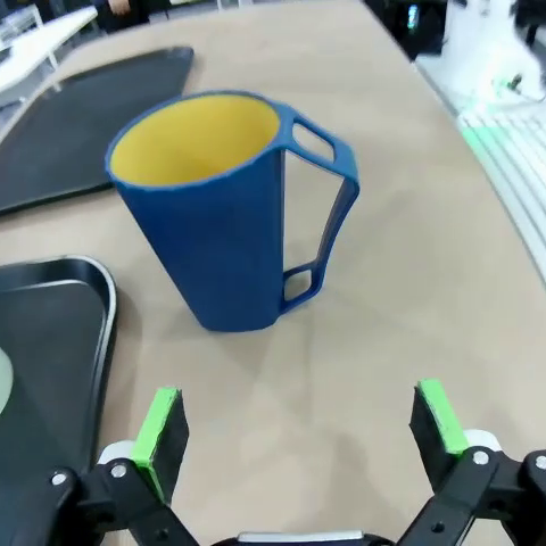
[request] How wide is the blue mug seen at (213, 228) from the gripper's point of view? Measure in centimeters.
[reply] 9.6cm
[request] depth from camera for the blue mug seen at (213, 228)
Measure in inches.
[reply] 6.3in
